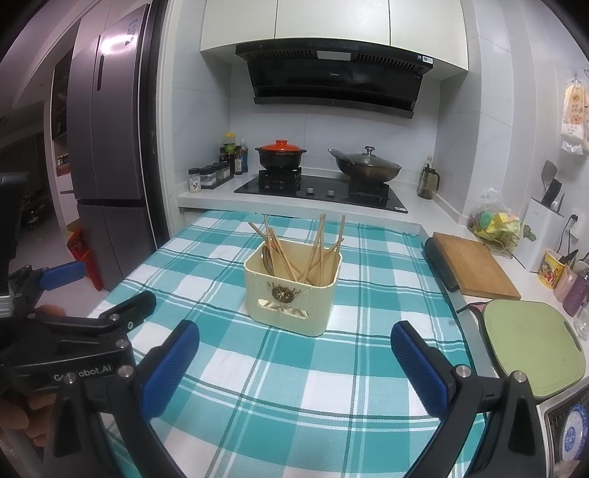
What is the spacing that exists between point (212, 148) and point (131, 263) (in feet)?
2.711

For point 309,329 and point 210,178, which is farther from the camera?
point 210,178

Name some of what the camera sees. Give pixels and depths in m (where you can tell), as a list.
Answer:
- metal spoon [268,260]: 0.462 m
- black stove [321,191]: 1.039 m
- wooden cutting board [474,265]: 0.505 m
- green cutting board [526,345]
- lid [368,158]: 0.972 m
- orange-lidded pot [281,154]: 1.018 m

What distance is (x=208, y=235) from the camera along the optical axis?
0.752 meters

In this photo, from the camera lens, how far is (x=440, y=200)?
3.366 feet

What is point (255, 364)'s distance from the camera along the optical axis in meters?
0.348

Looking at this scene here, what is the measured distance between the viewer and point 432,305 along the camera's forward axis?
48.5cm

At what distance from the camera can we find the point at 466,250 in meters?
0.579

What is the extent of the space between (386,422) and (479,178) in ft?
3.119

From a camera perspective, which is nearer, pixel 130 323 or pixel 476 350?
pixel 130 323

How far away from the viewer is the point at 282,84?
3.358 ft

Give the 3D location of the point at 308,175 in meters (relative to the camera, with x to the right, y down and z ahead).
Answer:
(0.085, -0.377, 1.339)

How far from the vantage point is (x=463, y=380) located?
59 mm

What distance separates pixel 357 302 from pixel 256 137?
1.192 m

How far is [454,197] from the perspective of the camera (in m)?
0.889

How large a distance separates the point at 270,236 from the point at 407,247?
19.93 inches

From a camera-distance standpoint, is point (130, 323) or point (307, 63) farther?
point (307, 63)

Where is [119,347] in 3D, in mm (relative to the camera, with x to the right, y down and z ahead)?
(-87, 52, 82)
